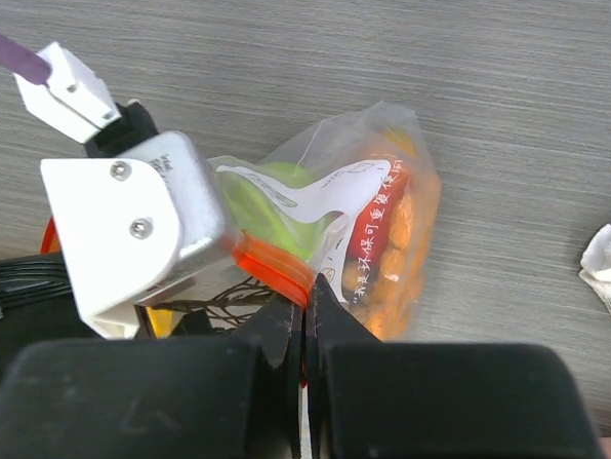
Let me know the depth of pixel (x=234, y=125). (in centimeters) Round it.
36

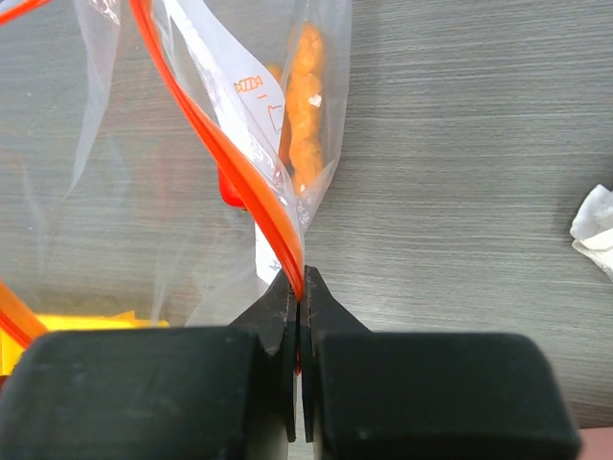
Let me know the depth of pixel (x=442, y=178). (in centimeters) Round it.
30

